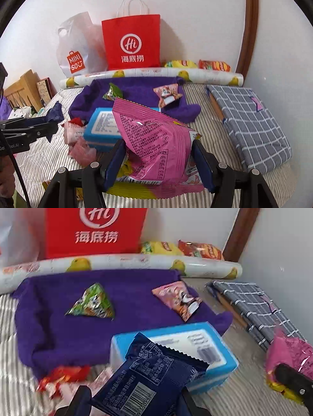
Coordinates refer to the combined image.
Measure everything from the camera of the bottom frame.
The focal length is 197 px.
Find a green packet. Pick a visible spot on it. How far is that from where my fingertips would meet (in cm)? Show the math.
Where the fingertips would meet: pixel (131, 391), depth ≈ 13.1 cm
Green packet: pixel (92, 306), depth ≈ 31.0 cm
Forward = object depth - fingertip depth = 31.0 - 13.1 = 17.9 cm
Right of the fingertips ≈ -6.3 cm
Down from the fingertips ≈ -9.0 cm
Straight-line distance = √(forward² + right² + down²) = √(17.9² + (-6.3)² + (-9.0)²) = 21.0 cm
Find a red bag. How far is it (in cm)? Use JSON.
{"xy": [98, 208], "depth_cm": 33.6}
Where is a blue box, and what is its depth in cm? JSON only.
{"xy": [212, 342], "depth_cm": 25.7}
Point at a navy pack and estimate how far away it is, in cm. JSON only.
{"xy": [147, 389], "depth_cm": 10.4}
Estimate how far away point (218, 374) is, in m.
0.23
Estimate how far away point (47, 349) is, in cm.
23.7
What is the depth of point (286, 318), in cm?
45.6
